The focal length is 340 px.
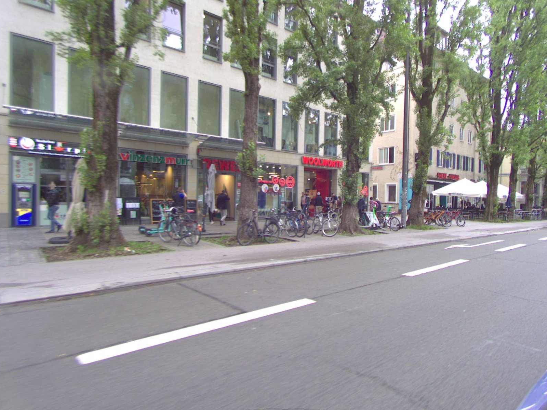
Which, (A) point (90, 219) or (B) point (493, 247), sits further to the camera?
(B) point (493, 247)

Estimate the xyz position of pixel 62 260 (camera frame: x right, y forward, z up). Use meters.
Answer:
(-4.63, 7.66, -1.17)

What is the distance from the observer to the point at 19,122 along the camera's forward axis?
13496 millimetres

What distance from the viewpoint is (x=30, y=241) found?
403 inches

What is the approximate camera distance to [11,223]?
1352 cm

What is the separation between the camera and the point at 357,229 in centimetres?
1543

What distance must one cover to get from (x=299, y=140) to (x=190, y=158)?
7.88m

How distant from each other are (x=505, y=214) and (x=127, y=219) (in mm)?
29268

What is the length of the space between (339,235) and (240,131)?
5.63 meters

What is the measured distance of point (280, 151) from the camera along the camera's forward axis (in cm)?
2127

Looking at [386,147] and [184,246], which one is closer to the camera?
[184,246]

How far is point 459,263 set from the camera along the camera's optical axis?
825 centimetres

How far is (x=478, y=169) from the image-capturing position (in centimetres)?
3946

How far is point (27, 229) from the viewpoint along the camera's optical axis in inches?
512

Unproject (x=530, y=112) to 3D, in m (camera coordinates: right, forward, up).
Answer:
(21.55, 27.56, 7.46)

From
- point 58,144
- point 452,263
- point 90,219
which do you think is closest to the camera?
point 452,263

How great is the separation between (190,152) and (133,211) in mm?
4066

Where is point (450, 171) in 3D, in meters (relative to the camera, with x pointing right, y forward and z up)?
(18.99, 35.54, 3.48)

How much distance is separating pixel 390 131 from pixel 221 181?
62.3ft

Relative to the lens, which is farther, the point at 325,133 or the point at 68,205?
the point at 325,133

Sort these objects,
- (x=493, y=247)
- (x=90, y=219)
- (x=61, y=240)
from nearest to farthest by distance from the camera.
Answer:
(x=90, y=219) → (x=61, y=240) → (x=493, y=247)

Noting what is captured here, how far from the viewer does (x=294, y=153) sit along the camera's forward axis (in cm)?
2197

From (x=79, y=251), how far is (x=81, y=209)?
3.42 ft
